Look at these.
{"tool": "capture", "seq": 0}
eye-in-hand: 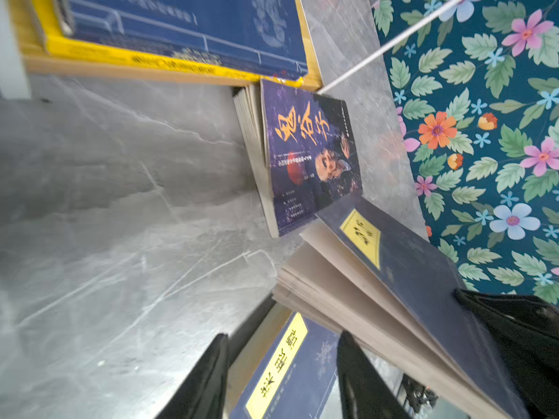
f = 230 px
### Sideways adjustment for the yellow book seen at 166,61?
Left: 0.076 metres.

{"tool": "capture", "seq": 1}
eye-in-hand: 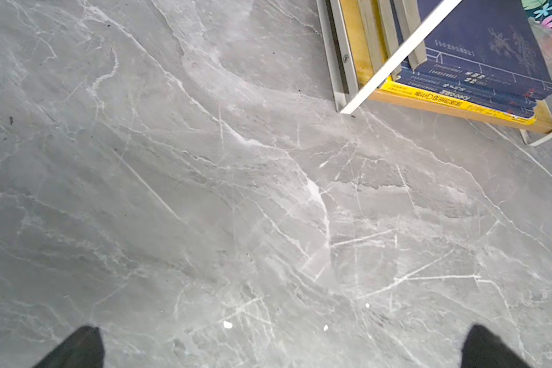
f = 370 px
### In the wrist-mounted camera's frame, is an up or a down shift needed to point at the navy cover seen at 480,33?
Up.

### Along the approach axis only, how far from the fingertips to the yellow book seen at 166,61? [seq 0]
About 0.120 metres.

